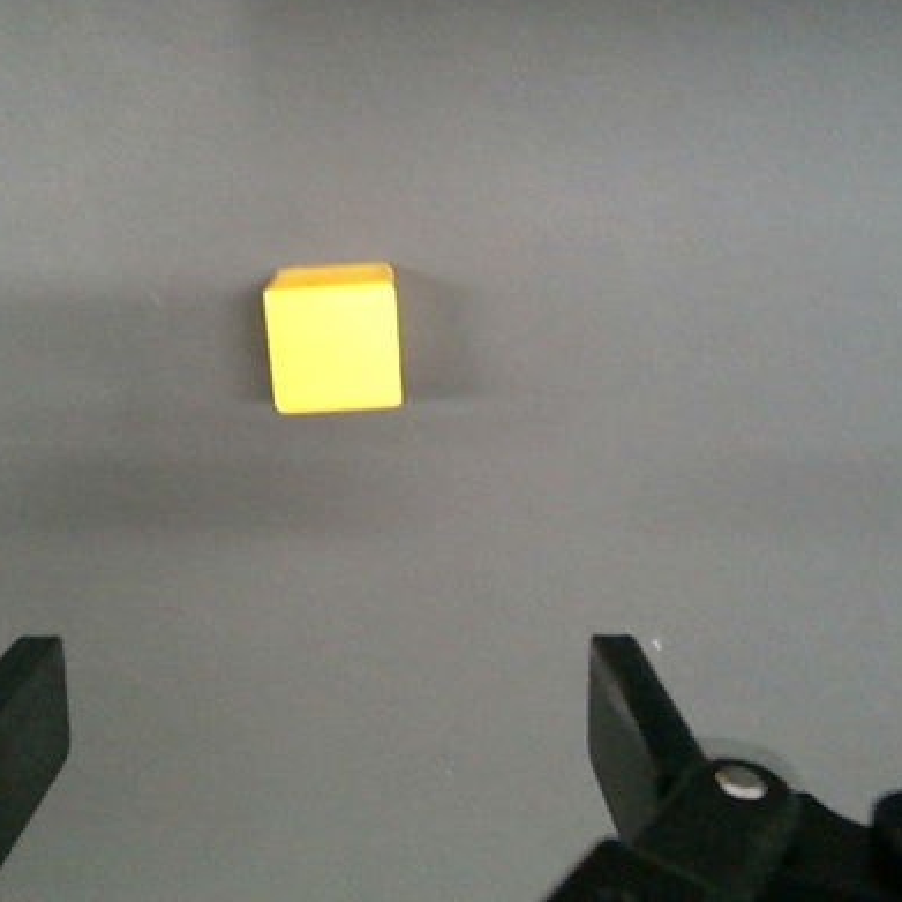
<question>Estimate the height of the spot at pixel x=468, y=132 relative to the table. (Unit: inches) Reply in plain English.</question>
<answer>Its height is 0 inches.</answer>
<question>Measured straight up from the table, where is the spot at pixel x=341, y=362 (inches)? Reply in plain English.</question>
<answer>It's 2 inches up.</answer>
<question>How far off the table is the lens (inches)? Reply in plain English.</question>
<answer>The camera is at 15 inches.</answer>
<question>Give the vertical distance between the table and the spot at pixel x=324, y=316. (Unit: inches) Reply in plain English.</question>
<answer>It's 2 inches up.</answer>
